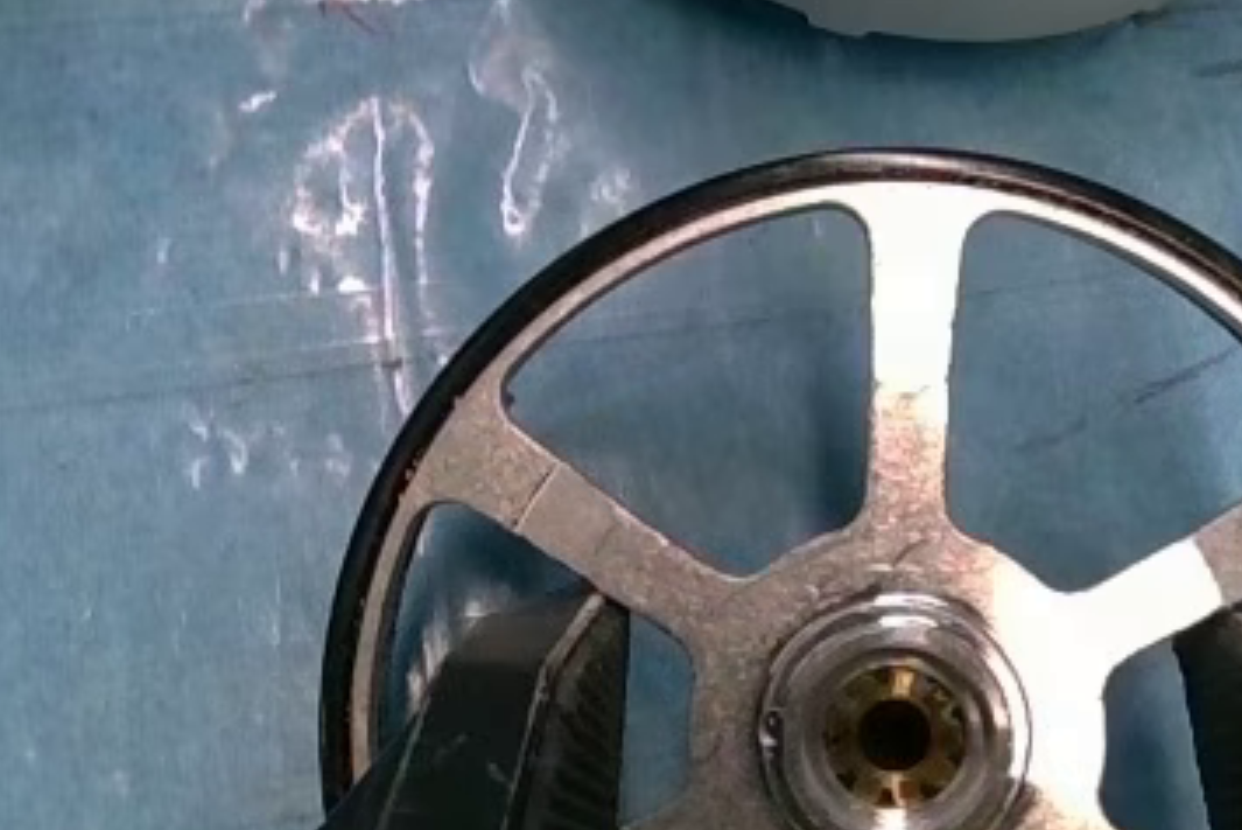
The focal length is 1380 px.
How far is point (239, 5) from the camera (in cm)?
12.9
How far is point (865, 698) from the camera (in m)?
0.095
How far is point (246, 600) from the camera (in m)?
0.114
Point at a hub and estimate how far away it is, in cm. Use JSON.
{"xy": [890, 705], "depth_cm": 9.5}
